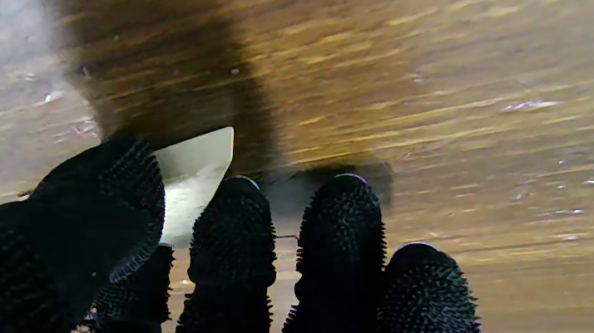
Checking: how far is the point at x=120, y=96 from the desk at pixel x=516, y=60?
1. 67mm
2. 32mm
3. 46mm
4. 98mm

1.

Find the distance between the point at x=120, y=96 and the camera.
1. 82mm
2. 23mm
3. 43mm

1.

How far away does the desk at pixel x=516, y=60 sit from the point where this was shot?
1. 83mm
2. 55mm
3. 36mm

1.

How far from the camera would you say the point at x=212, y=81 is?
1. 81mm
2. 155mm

1.

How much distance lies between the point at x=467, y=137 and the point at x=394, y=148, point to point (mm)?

14mm

